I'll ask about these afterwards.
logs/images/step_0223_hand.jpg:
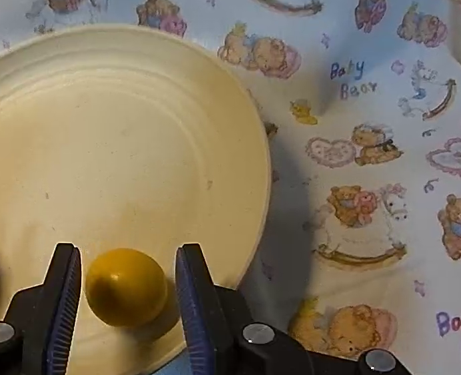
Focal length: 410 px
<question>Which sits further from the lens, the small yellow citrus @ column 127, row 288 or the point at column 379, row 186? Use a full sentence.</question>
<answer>When the point at column 379, row 186 and the small yellow citrus @ column 127, row 288 are compared by camera distance, the farther is the point at column 379, row 186.</answer>
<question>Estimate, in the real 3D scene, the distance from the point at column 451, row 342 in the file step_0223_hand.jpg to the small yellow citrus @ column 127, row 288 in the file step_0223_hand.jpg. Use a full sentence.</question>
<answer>The vector from the point at column 451, row 342 in the file step_0223_hand.jpg to the small yellow citrus @ column 127, row 288 in the file step_0223_hand.jpg has a length of 0.137 m.</answer>
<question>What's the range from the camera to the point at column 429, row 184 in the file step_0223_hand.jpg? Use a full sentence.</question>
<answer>The camera is separated from the point at column 429, row 184 in the file step_0223_hand.jpg by 0.189 m.</answer>
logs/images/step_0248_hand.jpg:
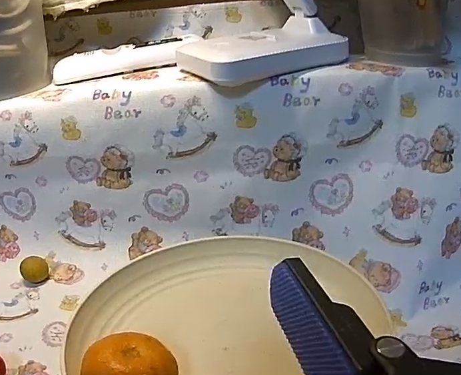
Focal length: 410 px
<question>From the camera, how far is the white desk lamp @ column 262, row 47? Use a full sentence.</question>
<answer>The estimated depth of the white desk lamp @ column 262, row 47 from the camera is 0.288 m.</answer>
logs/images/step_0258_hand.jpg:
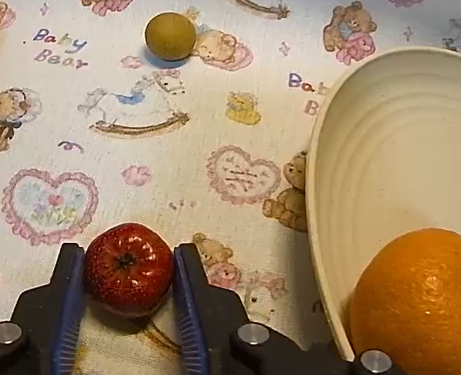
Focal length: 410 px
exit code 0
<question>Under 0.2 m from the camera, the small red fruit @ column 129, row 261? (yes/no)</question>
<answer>yes</answer>
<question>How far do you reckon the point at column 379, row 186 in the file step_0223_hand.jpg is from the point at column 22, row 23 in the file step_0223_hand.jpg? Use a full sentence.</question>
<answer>The direct distance between the point at column 379, row 186 in the file step_0223_hand.jpg and the point at column 22, row 23 in the file step_0223_hand.jpg works out to 0.223 m.</answer>
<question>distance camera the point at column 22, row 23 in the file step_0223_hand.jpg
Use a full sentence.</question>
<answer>Along the camera's viewing axis, the point at column 22, row 23 in the file step_0223_hand.jpg is 0.212 m out.</answer>
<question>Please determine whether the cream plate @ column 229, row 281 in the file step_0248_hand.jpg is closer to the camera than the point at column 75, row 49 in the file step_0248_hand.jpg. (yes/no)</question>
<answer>yes</answer>
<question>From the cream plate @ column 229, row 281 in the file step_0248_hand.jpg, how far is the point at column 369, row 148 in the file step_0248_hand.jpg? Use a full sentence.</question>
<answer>The distance from the cream plate @ column 229, row 281 in the file step_0248_hand.jpg to the point at column 369, row 148 in the file step_0248_hand.jpg is 0.148 m.</answer>
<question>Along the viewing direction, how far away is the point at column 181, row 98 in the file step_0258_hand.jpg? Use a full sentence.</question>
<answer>The z-distance from the camera to the point at column 181, row 98 in the file step_0258_hand.jpg is 0.177 m.</answer>
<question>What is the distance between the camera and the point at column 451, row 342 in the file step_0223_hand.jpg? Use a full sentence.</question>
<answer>The point at column 451, row 342 in the file step_0223_hand.jpg lies at roughly 0.149 m from the camera.</answer>
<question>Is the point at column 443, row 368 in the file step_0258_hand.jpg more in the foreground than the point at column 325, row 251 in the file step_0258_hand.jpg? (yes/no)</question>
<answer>yes</answer>
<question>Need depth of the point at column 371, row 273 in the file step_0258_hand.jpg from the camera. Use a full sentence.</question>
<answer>The point at column 371, row 273 in the file step_0258_hand.jpg lies at roughly 0.112 m from the camera.</answer>
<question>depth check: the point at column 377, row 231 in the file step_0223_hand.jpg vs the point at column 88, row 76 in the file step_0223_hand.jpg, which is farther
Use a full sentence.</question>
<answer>Of the point at column 377, row 231 in the file step_0223_hand.jpg and the point at column 88, row 76 in the file step_0223_hand.jpg, the more remote from the camera is the point at column 88, row 76 in the file step_0223_hand.jpg.</answer>
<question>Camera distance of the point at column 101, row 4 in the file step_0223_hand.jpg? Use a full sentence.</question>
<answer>The picture puts the point at column 101, row 4 in the file step_0223_hand.jpg at a depth of 0.215 m.</answer>
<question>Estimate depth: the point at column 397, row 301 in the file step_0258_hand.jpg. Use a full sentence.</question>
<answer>Seen from the camera, the point at column 397, row 301 in the file step_0258_hand.jpg lies at a depth of 0.101 m.</answer>
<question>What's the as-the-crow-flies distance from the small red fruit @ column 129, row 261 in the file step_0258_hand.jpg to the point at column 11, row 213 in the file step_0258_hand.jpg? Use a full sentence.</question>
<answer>Going straight from the small red fruit @ column 129, row 261 in the file step_0258_hand.jpg to the point at column 11, row 213 in the file step_0258_hand.jpg covers 0.056 m.</answer>
